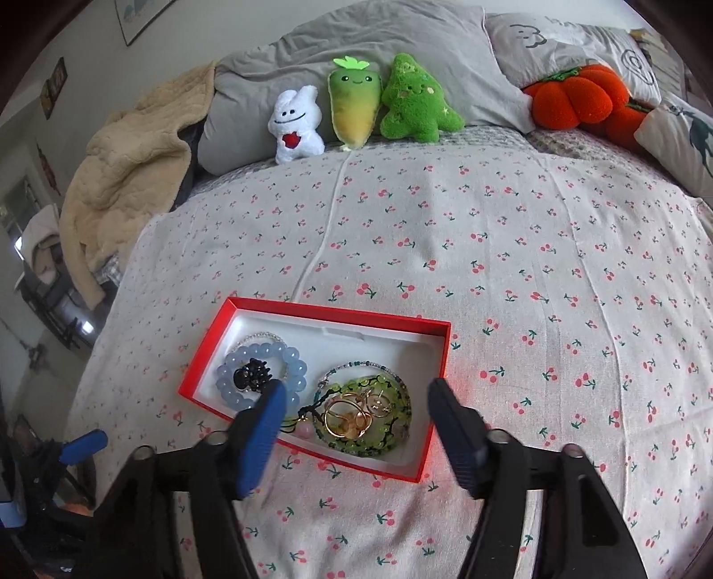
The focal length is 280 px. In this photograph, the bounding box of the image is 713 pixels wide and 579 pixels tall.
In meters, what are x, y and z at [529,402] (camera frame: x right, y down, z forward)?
(0.121, 0.063, 0.160)

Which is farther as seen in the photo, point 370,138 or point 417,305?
point 370,138

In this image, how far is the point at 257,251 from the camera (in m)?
0.348

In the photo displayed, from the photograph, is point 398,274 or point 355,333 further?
point 398,274

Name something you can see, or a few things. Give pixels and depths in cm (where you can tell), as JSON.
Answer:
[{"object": "orange pumpkin cushion", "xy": [575, 98]}, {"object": "green tree plush", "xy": [416, 100], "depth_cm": 38.7}, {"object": "carrot-shaped plush", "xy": [354, 104], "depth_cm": 41.8}, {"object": "pale blue bead bracelet", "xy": [293, 369]}, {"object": "beige blanket", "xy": [129, 177]}, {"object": "green bead bracelet", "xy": [392, 427]}]

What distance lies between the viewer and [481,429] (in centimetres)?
7.4

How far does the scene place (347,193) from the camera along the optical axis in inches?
13.29

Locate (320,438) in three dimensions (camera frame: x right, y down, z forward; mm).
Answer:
(-22, 73, 147)

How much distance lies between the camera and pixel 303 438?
14.9cm

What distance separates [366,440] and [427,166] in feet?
1.060

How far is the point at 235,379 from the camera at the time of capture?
0.571 feet

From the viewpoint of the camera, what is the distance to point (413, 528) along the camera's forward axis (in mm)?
129

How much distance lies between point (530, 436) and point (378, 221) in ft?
0.874

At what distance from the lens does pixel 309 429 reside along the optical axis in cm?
15.2

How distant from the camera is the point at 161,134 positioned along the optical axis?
1.611ft

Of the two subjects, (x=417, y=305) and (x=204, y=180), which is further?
(x=204, y=180)

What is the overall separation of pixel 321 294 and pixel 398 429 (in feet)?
0.497

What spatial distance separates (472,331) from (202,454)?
0.195 m
